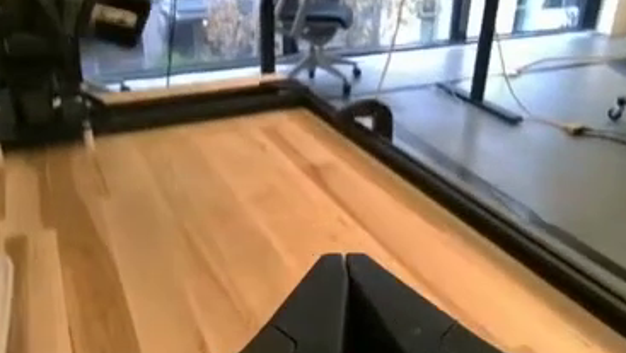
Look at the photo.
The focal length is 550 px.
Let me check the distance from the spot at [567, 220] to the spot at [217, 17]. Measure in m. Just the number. 2.4
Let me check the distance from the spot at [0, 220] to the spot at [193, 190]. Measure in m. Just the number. 0.2
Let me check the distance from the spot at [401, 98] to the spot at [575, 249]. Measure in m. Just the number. 1.7
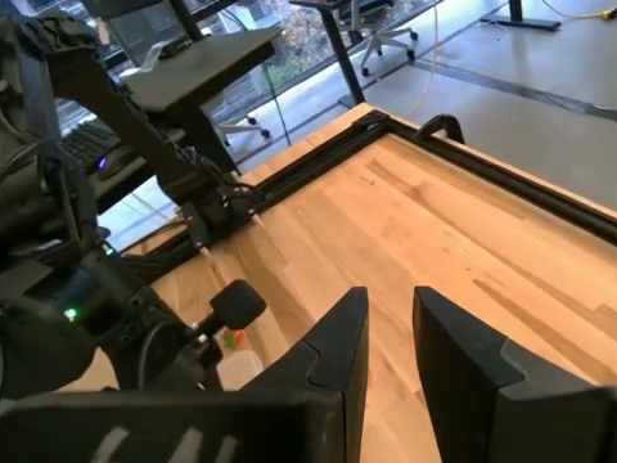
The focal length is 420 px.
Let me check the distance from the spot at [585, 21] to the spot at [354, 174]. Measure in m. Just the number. 2.8
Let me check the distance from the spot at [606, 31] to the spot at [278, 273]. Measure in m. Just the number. 2.9
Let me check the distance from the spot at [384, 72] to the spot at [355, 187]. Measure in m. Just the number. 2.9
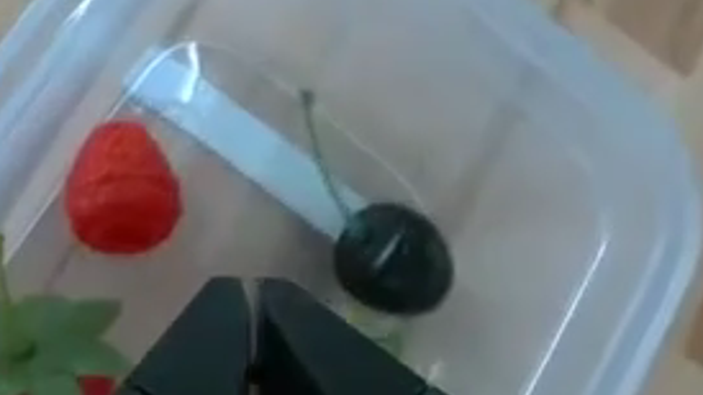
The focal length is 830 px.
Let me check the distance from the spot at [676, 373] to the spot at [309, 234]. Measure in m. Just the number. 0.1
